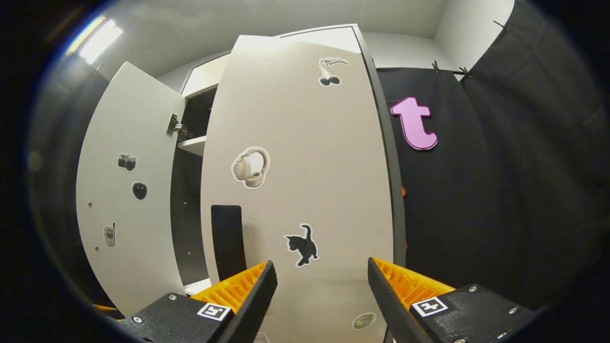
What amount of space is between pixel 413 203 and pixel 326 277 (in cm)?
56.4

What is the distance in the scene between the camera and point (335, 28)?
382mm

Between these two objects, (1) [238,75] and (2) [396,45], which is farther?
(2) [396,45]

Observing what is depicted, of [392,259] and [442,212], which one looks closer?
[392,259]

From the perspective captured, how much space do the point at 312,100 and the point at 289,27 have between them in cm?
177.5

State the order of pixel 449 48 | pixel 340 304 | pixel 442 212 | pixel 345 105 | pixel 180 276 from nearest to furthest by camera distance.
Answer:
pixel 340 304, pixel 345 105, pixel 180 276, pixel 442 212, pixel 449 48

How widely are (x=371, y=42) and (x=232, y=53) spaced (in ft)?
5.34

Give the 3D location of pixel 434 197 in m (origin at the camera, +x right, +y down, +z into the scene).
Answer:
(0.484, 0.116, 0.615)

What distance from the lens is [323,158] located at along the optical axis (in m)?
0.26

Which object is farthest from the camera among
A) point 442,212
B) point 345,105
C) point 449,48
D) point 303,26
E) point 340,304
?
point 303,26

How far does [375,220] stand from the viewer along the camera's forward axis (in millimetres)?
238

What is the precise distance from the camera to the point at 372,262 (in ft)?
0.45

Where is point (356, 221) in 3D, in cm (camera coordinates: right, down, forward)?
(6.7, 7.4, 24.0)

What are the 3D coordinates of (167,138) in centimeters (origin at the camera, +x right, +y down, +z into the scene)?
(-37.6, -9.7, 42.8)

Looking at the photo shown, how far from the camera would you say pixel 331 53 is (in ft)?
1.03

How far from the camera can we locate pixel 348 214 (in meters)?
0.24

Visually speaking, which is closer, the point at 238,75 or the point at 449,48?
the point at 238,75

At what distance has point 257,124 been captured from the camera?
0.27 meters

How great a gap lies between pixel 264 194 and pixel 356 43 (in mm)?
408

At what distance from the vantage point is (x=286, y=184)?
0.26 m

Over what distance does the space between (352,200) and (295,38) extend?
1.595 ft

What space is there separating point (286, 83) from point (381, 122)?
0.553 feet

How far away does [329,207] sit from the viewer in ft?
0.81
